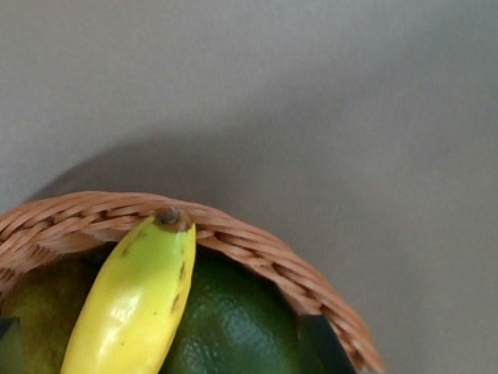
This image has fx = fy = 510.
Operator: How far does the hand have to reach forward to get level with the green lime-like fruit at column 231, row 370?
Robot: That'd be 39 millimeters.
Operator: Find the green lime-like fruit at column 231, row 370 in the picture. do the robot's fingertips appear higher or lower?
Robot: The robot's fingertips are higher in the picture.
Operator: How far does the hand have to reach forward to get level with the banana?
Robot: That'd be 19 millimeters.
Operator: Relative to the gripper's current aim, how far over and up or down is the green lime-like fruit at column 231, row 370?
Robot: Slide 26 millimeters to the right and 38 millimeters down.
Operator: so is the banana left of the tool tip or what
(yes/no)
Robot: yes
